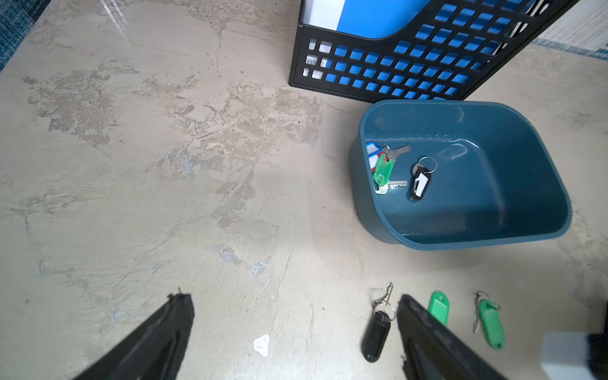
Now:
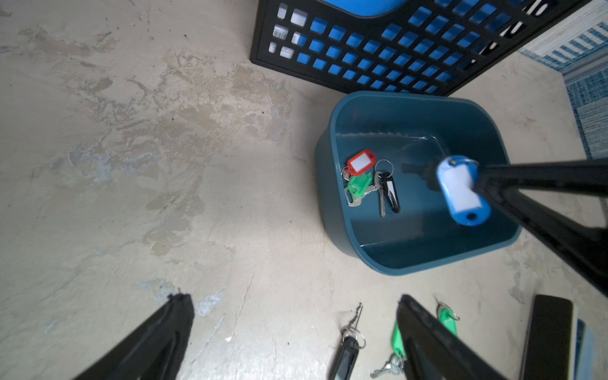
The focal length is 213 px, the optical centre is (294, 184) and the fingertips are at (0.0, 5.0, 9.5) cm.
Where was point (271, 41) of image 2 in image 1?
[304, 67]
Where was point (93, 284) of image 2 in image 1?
[180, 244]
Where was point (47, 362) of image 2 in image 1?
[151, 294]
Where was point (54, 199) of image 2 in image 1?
[158, 185]
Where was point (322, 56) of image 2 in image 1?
[346, 74]
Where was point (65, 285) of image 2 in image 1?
[163, 243]
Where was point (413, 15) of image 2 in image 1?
[418, 31]
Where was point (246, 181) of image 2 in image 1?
[287, 174]
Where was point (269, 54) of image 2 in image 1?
[303, 78]
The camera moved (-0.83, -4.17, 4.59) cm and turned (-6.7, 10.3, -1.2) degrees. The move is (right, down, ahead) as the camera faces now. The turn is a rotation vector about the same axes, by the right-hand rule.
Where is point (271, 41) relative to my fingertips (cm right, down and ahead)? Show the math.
In image 1: (304, 67)
Lens distortion: small, but non-square pixels can throw off triangulation
Depth by eye ~ 22.6 cm
Right of the camera ~ -2.5 cm
Down from the camera ~ -14.3 cm
From the fingertips = (right, down, depth) - fingertips = (-2.5, -14.3, 22.6) - (0.0, 5.0, 9.5) = (-2.5, -19.3, 13.1) cm
Between the fingers? no
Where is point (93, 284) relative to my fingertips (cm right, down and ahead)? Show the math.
In image 1: (180, 244)
Lens distortion: small
With the camera's turn undone = (180, 244) rotated by (6.7, -10.3, 1.2) degrees = (128, 220)
Disparity in y = 220 - 284 = -64 px
Pixels from centre = 220 - 184 = 36 px
Depth = (focal length * move down - pixels from centre * move ahead) / disparity = (213 * (-4.17) - 36 * 4.59) / (-64) = (-888.21 - 165.24) / (-64) = -1053.45 / (-64) = 16.5 cm
Right of the camera ~ -15.6 cm
Down from the camera ~ 7.3 cm
From the fingertips = (right, down, depth) - fingertips = (-15.6, 7.3, 16.5) - (0.0, 5.0, 9.5) = (-15.6, 2.3, 7.0) cm
Between the fingers? no
